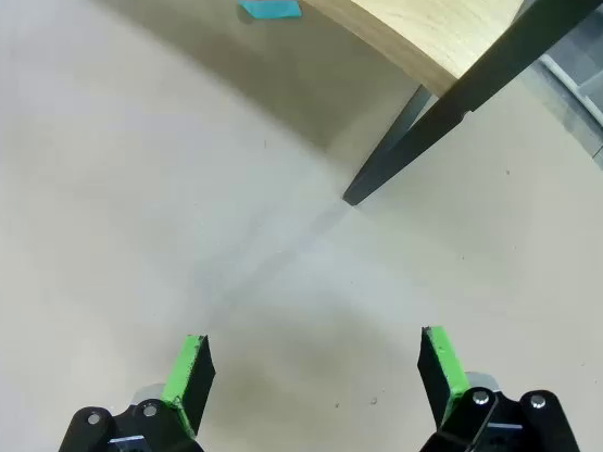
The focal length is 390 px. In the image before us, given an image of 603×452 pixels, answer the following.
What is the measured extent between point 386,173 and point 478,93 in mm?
97

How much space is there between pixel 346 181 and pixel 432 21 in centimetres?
16.4

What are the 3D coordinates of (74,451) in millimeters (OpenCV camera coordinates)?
(-55, 55, 72)

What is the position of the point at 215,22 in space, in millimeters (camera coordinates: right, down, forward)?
(-68, -162, 277)

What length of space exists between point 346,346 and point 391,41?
0.198 m

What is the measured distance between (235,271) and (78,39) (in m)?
0.230

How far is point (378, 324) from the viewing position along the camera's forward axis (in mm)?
259

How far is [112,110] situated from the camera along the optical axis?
25.5cm

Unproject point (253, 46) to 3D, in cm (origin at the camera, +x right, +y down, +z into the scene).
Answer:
(-3.7, -13.8, 27.8)

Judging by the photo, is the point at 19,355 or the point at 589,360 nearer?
the point at 19,355

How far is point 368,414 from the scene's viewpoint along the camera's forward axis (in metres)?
0.248

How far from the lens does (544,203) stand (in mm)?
295

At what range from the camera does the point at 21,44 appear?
0.825 feet

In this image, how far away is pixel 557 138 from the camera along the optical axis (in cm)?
31.0

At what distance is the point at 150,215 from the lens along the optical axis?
0.815 feet

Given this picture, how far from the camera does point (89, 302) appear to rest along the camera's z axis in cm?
23.4

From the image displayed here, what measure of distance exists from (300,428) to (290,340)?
63 mm

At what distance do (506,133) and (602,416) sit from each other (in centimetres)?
30.1

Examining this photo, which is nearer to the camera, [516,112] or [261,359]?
[261,359]

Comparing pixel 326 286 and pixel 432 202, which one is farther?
pixel 432 202

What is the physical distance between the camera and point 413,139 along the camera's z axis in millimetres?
151
